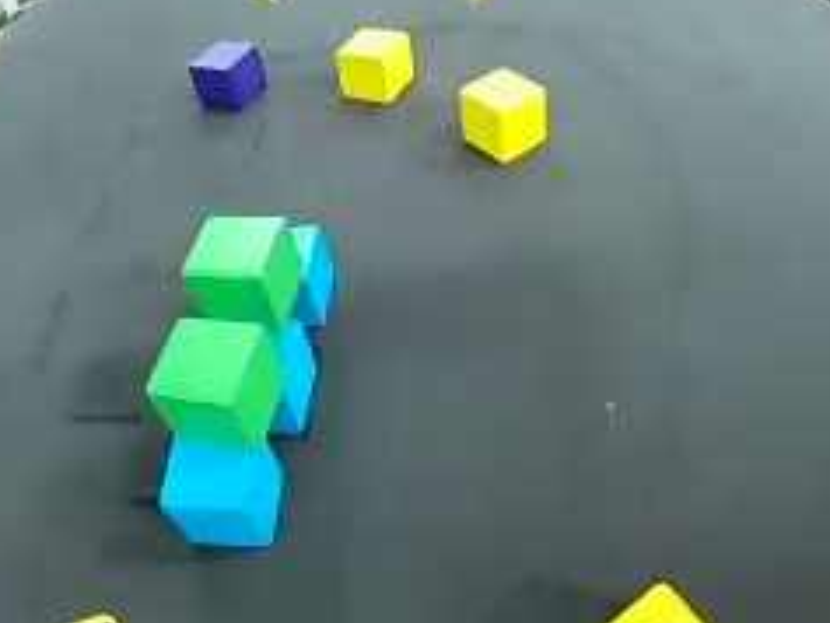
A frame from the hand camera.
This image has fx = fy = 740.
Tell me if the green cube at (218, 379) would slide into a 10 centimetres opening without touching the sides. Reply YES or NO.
YES

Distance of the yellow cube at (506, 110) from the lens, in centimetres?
about 32.1 centimetres

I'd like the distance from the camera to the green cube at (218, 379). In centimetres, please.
about 21.3 centimetres

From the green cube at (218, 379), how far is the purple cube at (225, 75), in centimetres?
about 24.3 centimetres

